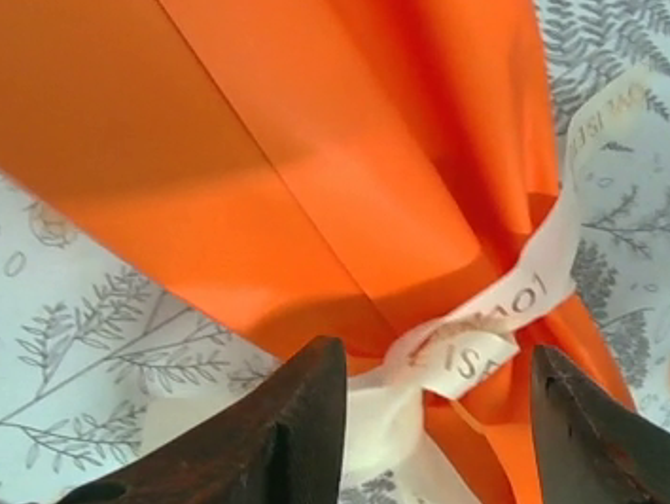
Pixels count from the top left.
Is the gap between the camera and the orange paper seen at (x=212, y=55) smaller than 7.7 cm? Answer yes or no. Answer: no
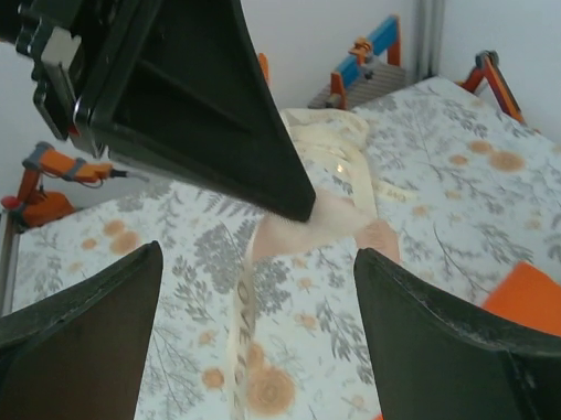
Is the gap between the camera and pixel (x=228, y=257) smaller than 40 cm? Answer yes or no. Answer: no
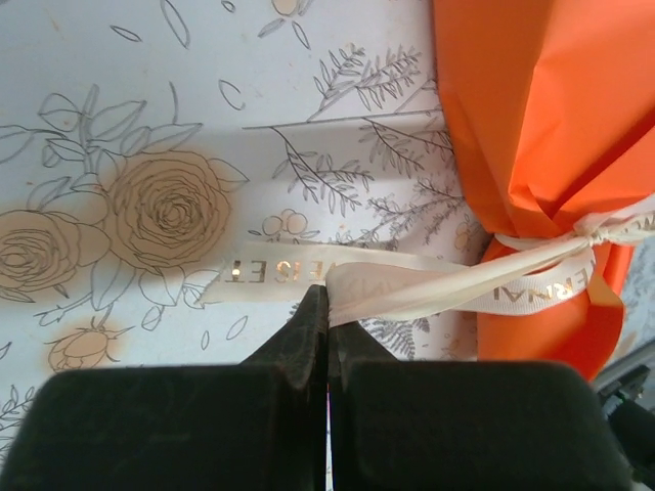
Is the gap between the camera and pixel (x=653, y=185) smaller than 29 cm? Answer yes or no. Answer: yes
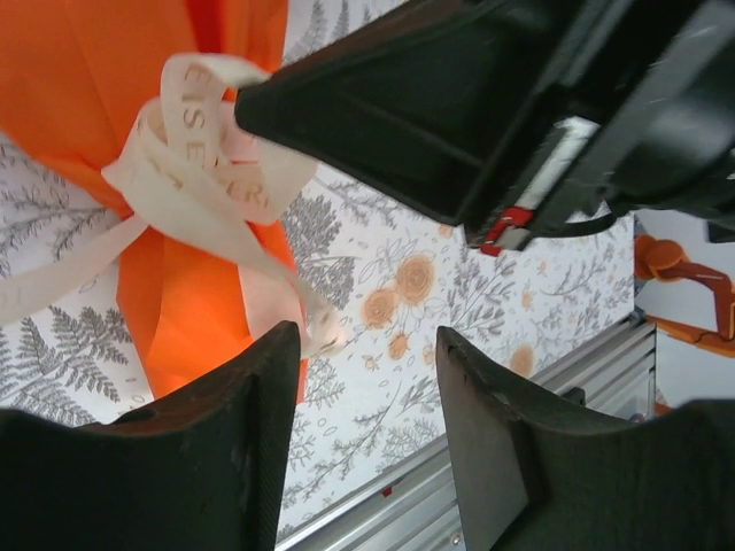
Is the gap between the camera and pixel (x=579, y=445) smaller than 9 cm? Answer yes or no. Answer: yes
